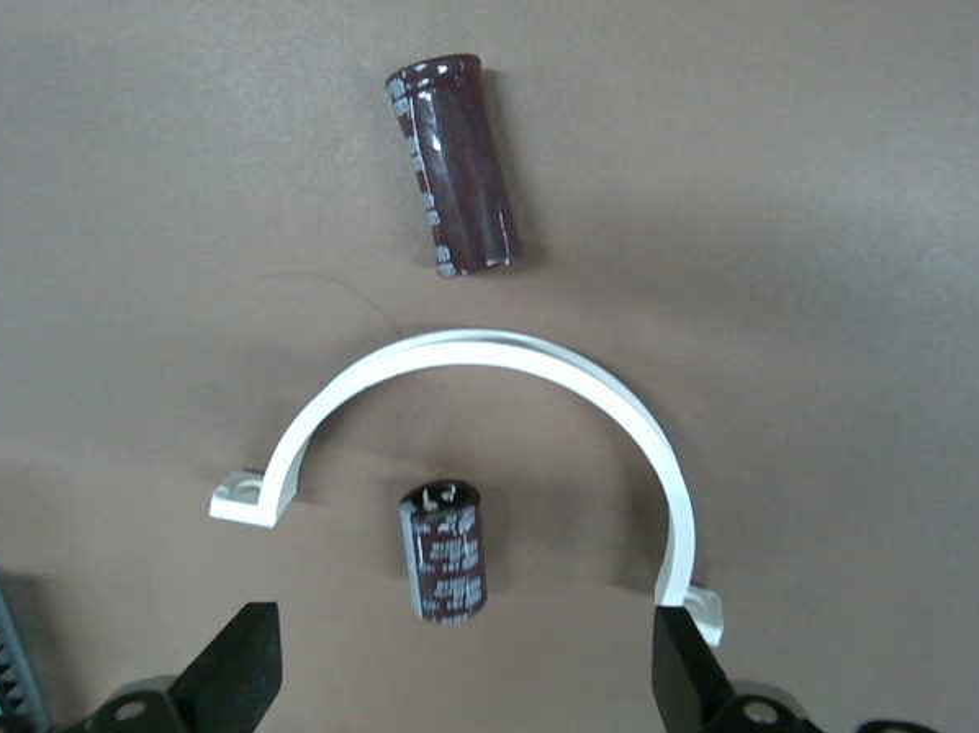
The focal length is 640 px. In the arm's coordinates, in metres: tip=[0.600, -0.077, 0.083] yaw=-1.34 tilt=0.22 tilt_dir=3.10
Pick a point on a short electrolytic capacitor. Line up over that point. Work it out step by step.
Short electrolytic capacitor: pixel (446, 552)
Where the gripper would land: (493, 490)
Error right in the image ≈ -0.015 m
Error up in the image ≈ -0.012 m
Image right, in the arm's axes = (cos(yaw), sin(yaw)) = (cos(-1.34), sin(-1.34)) = (0.229, -0.973)
Image up, in the arm's axes = (-sin(yaw), cos(yaw)) = (0.973, 0.229)
Move = error right × image right + error up × image up = -0.015 × (0.229, -0.973) + (-0.012) × (0.973, 0.229) = (-0.015, 0.012) m
Target = tip + move = (0.600, -0.077) + (-0.015, 0.012) = (0.585, -0.065) m
Length of the move = √((-0.015)² + 0.012²) = 0.019 m
Lined up already (within 0.02 m)? 0.019 < 0.02, so yes
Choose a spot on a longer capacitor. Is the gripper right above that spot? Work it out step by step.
Longer capacitor: pixel (452, 162)
Where the gripper would land: (493, 490)
Error right in the image ≈ -0.007 m
Error up in the image ≈ 0.120 m
Image right, in the arm's axes = (cos(yaw), sin(yaw)) = (cos(-1.34), sin(-1.34)) = (0.229, -0.973)
Image up, in the arm's axes = (-sin(yaw), cos(yaw)) = (0.973, 0.229)
Move = error right × image right + error up × image up = -0.007 × (0.229, -0.973) + 0.120 × (0.973, 0.229) = (0.115, 0.034) m
Target = tip + move = (0.600, -0.077) + (0.115, 0.034) = (0.715, -0.043) m
Length of the move = √(0.115² + 0.034²) = 0.120 m
Lined up (within 0.02 m)? 0.120 ≥ 0.02, so no
